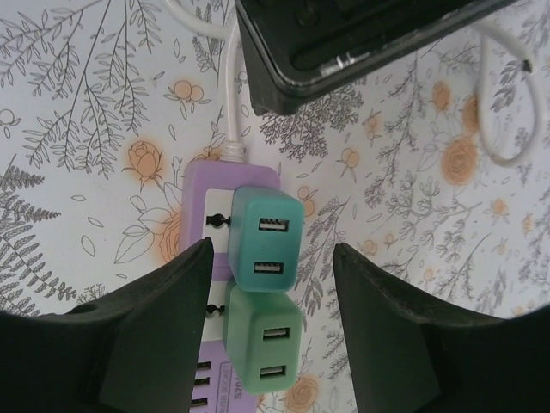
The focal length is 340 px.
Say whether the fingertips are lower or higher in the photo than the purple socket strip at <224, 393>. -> higher
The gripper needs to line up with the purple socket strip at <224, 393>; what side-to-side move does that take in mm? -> left: 28 millimetres
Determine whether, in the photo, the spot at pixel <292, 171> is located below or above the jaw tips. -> above
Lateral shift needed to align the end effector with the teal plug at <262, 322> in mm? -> left: 4 millimetres
